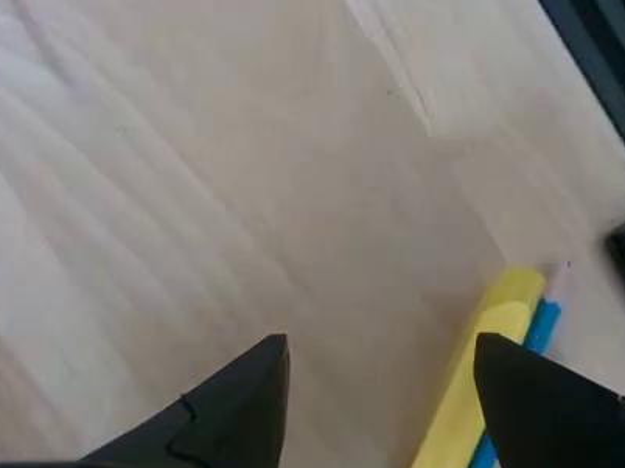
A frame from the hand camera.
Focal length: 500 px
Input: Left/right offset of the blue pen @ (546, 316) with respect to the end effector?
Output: right by 1.7 inches
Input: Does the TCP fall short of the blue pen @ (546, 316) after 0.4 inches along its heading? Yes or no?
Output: yes
